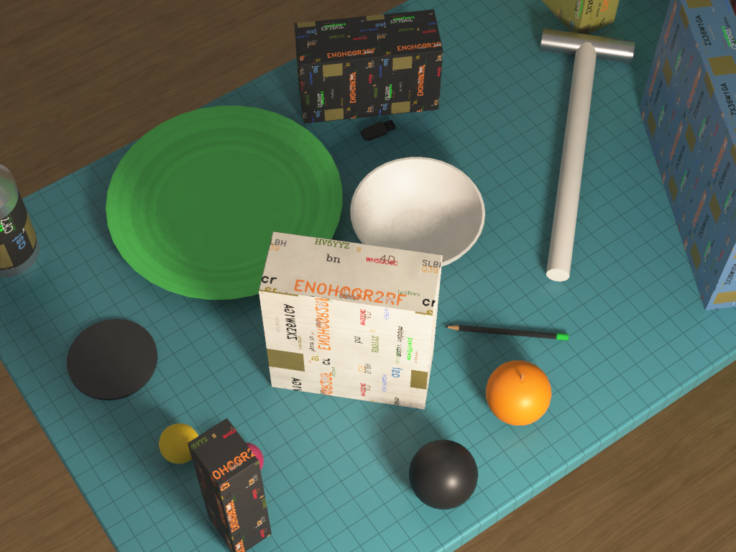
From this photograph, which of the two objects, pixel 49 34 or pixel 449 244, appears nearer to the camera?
pixel 449 244

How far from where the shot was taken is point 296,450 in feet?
4.245

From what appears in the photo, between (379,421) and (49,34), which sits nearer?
(379,421)

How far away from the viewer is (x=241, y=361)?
1346 millimetres

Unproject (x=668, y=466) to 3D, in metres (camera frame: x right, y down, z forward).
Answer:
(0.536, 0.339, 2.307)

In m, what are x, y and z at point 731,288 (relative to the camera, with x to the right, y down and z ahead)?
(0.378, 0.013, 1.344)

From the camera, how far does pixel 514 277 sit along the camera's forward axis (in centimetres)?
140.0

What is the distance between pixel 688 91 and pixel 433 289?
385mm

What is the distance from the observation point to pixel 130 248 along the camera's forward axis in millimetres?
1397

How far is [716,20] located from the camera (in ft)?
4.328

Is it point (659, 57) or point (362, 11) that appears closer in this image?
point (659, 57)

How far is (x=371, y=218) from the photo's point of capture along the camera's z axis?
1.423 metres

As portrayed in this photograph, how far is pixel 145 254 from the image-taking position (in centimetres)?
139.8

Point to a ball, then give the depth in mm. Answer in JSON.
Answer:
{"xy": [443, 474], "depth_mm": 1212}

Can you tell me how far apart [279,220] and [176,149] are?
0.152 metres

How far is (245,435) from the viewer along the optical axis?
1.302 m

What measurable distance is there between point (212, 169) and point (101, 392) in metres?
0.297

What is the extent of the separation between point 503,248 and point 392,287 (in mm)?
286
